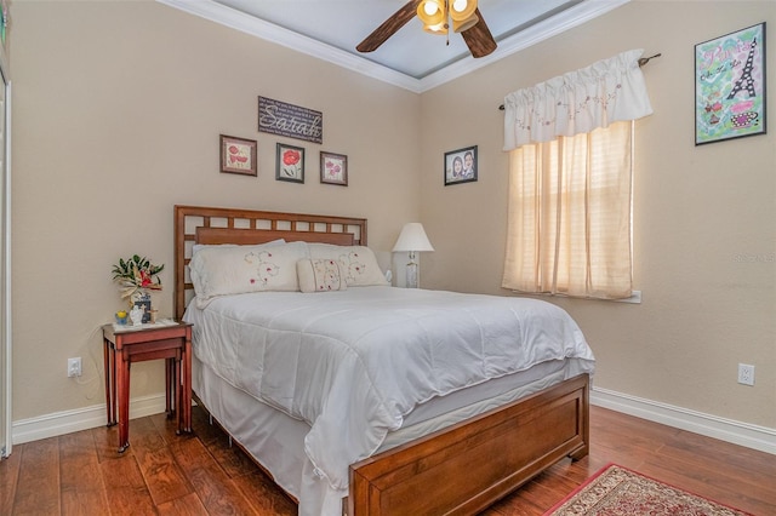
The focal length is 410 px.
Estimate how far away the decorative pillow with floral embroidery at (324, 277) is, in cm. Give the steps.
Edges: (296, 275), (344, 275)
True size ≈ 33.8 cm
Size in the image = 344 - 296 = 48 px
Depth = focal length · true size / size in the image = 410 · 33.8 / 48 = 288.7 cm
